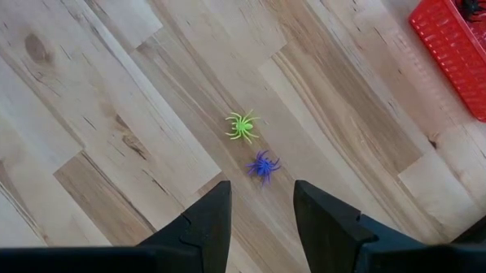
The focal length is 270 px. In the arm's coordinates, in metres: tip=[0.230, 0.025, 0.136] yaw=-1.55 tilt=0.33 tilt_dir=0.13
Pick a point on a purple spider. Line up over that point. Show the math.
Purple spider: at (262, 166)
Where the gripper would land: (258, 160)
Error right in the picture: about 0.004 m
Error up in the picture: about -0.006 m
Picture right, in the arm's axes = (cos(yaw), sin(yaw)) = (cos(-1.55), sin(-1.55)) = (0.021, -1.000)
Picture up, in the arm's axes = (-sin(yaw), cos(yaw)) = (1.000, 0.021)
Move = error right * picture right + error up * picture up = 0.004 * (0.021, -1.000) + (-0.006) * (1.000, 0.021) = (-0.006, -0.004) m
Goal = tip + move = (0.230, 0.025) + (-0.006, -0.004) = (0.224, 0.021) m
Distance to move = sqrt((-0.006)^2 + (-0.004)^2) = 0.007 m
Lined up before moving (within 0.02 m)? 0.007 < 0.02, so yes
